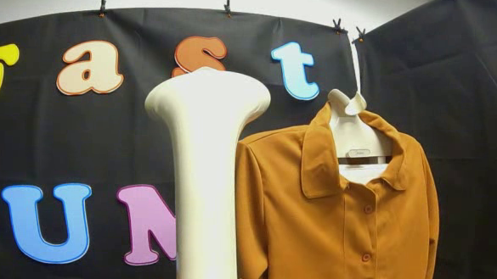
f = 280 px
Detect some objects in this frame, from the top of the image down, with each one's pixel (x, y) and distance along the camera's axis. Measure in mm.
1. white mannequin: [352, 138]; 438 mm
2. blue letter U: [22, 200]; 747 mm
3. purple letter N: [148, 214]; 860 mm

